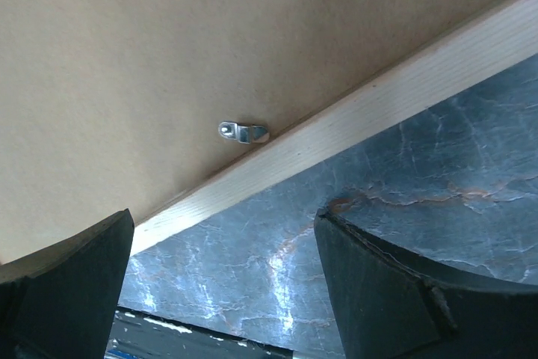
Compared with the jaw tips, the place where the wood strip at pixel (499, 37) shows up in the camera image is higher.
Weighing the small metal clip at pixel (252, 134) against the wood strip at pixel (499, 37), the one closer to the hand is the small metal clip.
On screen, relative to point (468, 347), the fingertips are higher.
